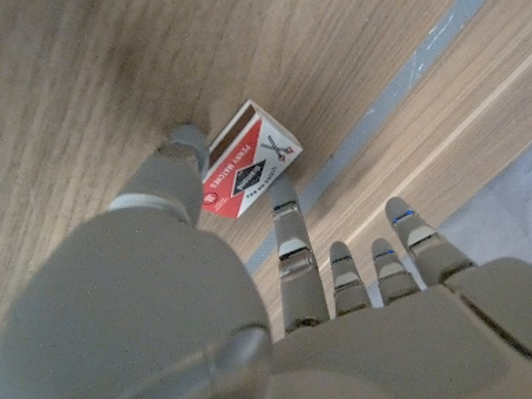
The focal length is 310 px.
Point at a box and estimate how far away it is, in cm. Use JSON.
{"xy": [253, 149], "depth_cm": 14.5}
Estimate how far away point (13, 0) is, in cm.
8.2
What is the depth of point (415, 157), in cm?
24.9
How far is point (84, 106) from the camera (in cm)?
10.9
